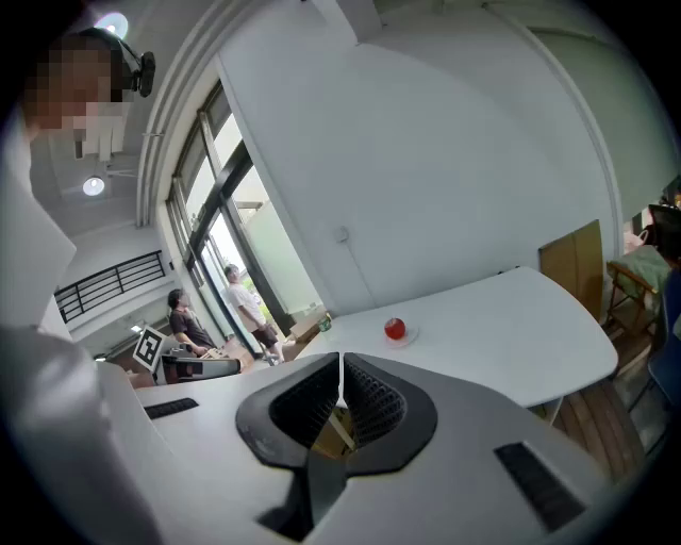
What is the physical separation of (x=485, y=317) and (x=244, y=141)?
184.8 centimetres

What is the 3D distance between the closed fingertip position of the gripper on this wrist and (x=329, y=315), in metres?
1.09

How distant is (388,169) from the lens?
2.416ft

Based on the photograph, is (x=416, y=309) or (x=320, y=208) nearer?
(x=416, y=309)

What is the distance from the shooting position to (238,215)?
171.1 centimetres

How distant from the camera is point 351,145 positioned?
757 mm

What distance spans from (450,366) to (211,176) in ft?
9.81

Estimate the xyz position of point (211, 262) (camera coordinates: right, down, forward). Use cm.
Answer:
(-218.1, -17.2, 223.9)

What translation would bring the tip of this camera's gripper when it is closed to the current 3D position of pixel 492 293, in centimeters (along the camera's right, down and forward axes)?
(58.1, 2.6, 37.8)

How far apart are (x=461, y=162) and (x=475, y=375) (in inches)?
34.68

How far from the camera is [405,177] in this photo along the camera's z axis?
71.8cm

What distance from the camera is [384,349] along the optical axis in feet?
1.83

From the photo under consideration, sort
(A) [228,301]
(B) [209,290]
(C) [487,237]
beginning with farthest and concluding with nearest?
(B) [209,290]
(A) [228,301]
(C) [487,237]

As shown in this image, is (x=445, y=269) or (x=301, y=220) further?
(x=301, y=220)

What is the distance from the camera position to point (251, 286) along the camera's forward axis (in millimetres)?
2043

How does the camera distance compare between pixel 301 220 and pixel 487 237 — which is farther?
pixel 301 220

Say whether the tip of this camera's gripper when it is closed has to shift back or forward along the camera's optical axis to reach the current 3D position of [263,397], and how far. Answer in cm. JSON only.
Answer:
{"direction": "back", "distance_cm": 5.2}

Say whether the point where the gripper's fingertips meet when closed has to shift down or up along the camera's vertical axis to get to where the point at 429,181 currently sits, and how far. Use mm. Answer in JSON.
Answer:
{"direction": "up", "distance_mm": 507}

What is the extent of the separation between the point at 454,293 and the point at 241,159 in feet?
7.11

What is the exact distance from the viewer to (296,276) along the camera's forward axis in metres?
1.60

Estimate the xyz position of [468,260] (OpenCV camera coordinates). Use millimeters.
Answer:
(660, -65, 718)

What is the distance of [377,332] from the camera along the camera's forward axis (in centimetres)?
69.0

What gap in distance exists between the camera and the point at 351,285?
3.405ft

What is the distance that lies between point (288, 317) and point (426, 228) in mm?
1699

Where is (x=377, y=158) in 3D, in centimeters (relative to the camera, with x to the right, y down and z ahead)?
(18.2, -60.5, 73.5)

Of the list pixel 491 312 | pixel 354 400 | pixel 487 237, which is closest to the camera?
pixel 354 400

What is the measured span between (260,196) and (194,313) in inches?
108.00
